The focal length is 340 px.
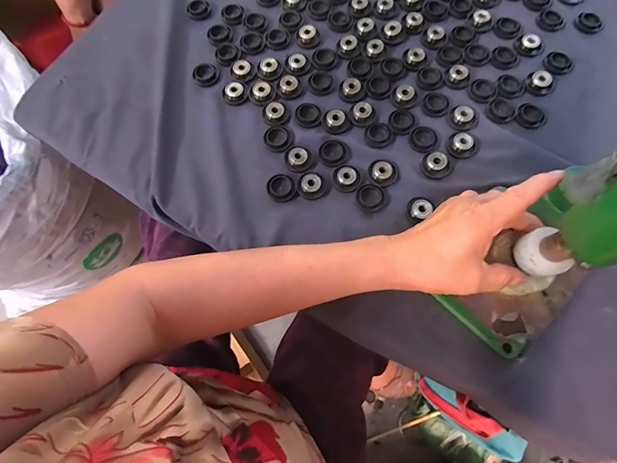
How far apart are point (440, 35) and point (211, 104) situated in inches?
12.11

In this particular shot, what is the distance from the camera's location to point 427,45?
0.447m

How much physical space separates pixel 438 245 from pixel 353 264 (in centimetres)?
6.9

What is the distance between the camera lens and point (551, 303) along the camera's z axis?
0.311m

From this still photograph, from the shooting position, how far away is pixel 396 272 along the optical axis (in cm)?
27.8

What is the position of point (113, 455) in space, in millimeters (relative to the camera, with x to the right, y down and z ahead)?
(-108, 123, 188)

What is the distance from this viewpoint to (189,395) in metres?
0.251

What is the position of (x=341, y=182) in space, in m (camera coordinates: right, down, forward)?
(0.038, -0.056, 0.388)

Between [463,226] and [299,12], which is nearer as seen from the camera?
[463,226]

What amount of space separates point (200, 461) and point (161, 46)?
467 millimetres

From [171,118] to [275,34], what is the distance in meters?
0.180

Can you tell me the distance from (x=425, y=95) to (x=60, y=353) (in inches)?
17.15

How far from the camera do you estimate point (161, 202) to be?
39.1 centimetres

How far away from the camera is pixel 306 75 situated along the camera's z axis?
1.419ft

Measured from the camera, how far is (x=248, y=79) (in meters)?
0.432

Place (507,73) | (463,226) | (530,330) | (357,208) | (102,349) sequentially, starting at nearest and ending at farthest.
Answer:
1. (102,349)
2. (463,226)
3. (530,330)
4. (357,208)
5. (507,73)

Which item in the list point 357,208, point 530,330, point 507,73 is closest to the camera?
point 530,330

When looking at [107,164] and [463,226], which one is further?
[107,164]

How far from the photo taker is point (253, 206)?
382 millimetres

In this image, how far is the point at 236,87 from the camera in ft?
1.379

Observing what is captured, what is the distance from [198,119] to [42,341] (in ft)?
0.972

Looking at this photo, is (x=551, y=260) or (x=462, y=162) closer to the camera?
(x=551, y=260)

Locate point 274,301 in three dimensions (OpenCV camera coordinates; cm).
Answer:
(-2.8, 5.8, 28.3)
